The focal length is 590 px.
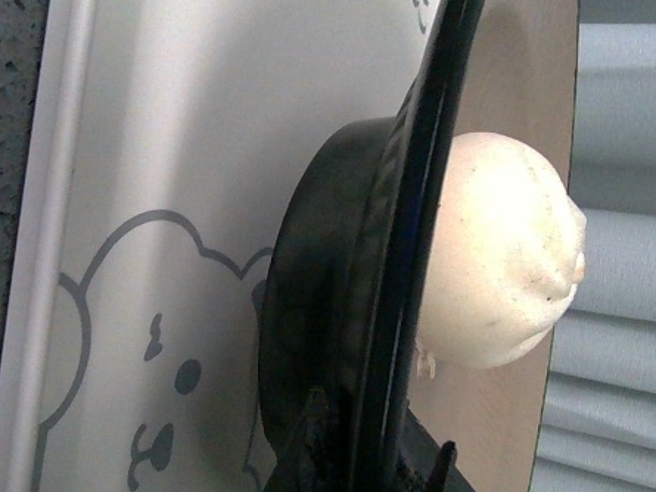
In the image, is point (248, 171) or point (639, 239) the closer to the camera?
point (248, 171)

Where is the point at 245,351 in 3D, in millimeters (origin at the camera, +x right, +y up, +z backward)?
(-23, -29, -159)

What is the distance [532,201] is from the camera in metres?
0.130

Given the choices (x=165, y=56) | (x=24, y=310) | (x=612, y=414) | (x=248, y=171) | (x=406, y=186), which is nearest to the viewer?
(x=406, y=186)

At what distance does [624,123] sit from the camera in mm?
341

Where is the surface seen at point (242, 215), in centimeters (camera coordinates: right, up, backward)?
(-2.2, 0.8, -14.9)

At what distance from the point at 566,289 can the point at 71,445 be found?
109 mm

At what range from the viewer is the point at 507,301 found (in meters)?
0.127

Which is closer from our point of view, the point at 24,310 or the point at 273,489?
the point at 273,489

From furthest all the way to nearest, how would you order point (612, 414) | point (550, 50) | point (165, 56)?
point (612, 414)
point (550, 50)
point (165, 56)

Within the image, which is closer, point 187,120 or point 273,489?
point 273,489

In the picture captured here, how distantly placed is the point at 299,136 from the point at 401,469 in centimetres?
11.5

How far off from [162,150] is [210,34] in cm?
3.1

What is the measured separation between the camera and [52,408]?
10.0 cm

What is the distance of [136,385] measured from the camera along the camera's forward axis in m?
0.122

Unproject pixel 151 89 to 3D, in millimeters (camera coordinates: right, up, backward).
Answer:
(-35, 31, -115)

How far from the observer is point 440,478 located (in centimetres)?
7.3

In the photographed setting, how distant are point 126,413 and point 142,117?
6.1cm

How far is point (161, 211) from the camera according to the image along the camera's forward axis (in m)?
0.122

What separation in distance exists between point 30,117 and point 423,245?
0.070 m

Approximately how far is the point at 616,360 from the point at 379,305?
30.6cm

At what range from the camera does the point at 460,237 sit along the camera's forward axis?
0.125 meters

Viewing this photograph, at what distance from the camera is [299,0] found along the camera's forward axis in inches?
6.51
